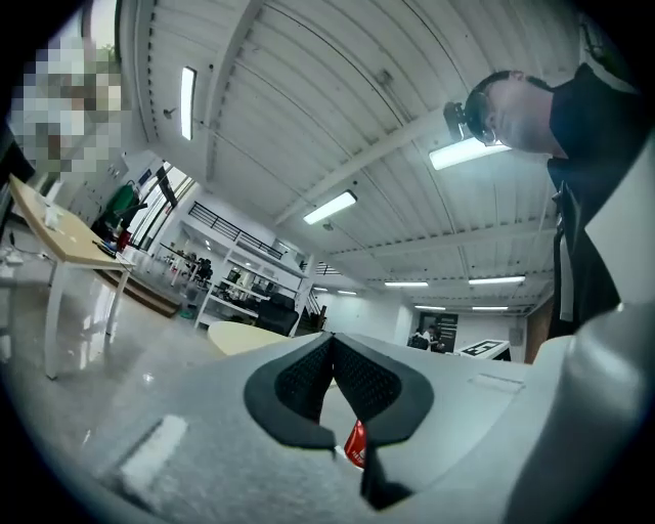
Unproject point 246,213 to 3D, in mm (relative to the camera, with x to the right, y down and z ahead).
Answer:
(-2017, -1077, 3405)

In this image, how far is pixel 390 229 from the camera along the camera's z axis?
2.82m

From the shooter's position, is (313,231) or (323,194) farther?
(313,231)

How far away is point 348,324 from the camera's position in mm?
5766

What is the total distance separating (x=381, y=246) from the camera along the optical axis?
340.7 centimetres

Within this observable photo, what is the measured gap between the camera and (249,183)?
280.4 cm

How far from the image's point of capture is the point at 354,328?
556.3 cm

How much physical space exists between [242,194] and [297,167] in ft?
6.34

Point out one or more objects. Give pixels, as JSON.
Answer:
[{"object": "can", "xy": [354, 446]}, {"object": "white ribbed ceiling", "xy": [306, 103]}]

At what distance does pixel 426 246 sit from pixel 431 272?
1625 millimetres

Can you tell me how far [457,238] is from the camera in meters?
2.14

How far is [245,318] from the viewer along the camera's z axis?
10.089 ft

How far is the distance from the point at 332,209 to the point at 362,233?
1.23 meters

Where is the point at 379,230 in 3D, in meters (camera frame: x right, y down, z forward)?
(0.985, -0.538, 2.967)

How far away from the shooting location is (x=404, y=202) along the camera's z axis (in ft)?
6.93

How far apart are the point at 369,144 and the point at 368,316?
17.407 feet

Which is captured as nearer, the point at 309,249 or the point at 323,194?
the point at 323,194

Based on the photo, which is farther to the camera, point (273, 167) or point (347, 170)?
point (273, 167)
